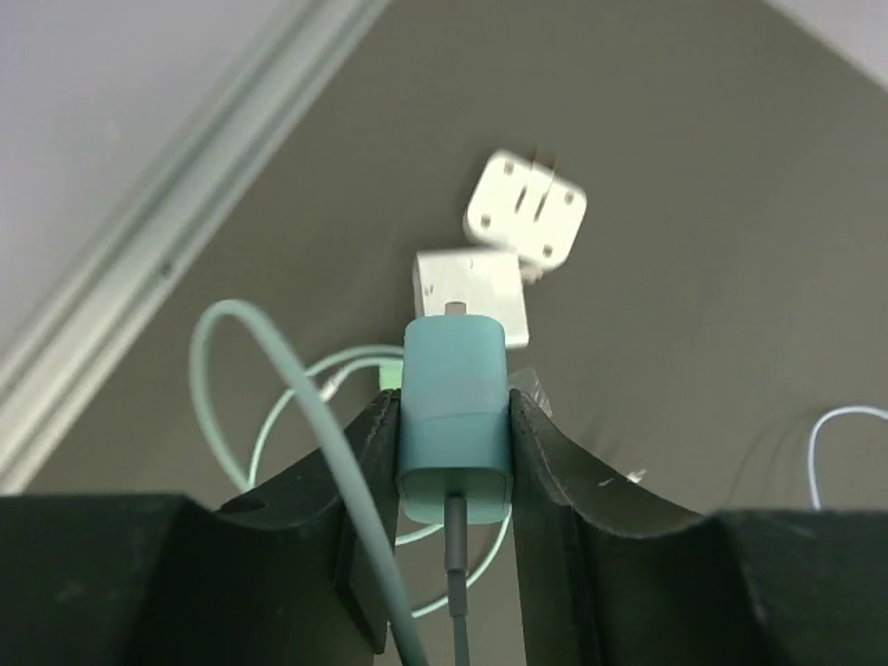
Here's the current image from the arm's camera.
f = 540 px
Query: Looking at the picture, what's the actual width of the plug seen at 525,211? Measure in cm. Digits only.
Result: 6.6
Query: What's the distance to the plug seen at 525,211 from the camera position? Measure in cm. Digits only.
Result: 31.7
